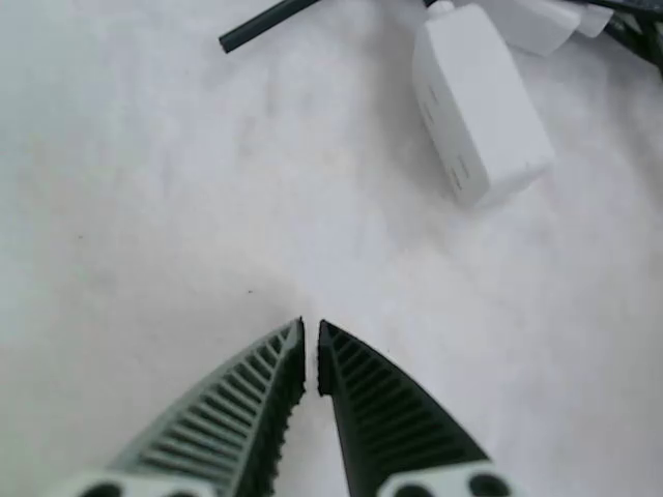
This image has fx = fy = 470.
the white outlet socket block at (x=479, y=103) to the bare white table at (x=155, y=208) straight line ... 105 mm.
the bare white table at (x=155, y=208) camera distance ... 154 mm.
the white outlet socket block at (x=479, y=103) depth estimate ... 134 mm.
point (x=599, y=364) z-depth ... 146 mm.
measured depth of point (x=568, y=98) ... 150 mm.
